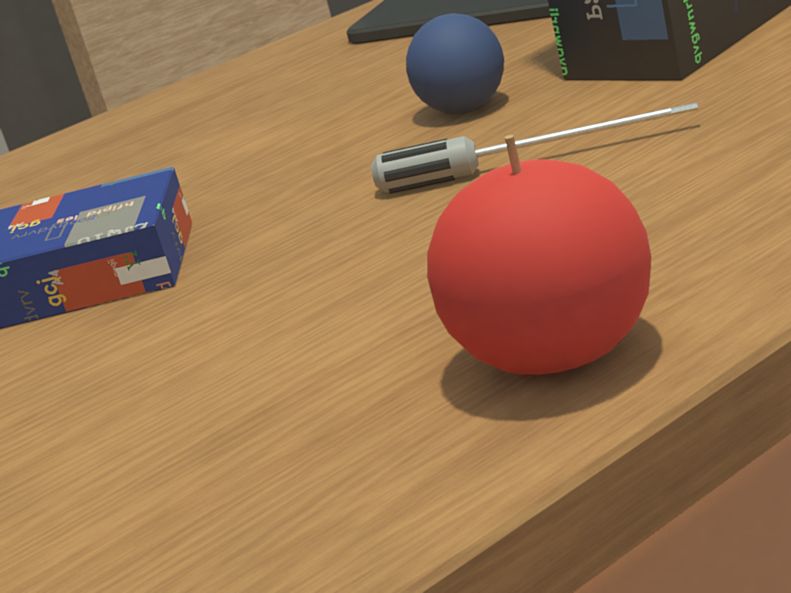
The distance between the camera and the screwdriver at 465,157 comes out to 54 cm.
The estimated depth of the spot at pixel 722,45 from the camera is 61 cm.
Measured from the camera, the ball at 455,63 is 60 cm away.
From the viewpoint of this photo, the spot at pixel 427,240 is 50 cm away.
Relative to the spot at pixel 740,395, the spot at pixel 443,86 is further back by 23 cm.
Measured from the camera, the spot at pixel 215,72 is 81 cm away.
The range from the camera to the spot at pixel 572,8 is 61 cm.
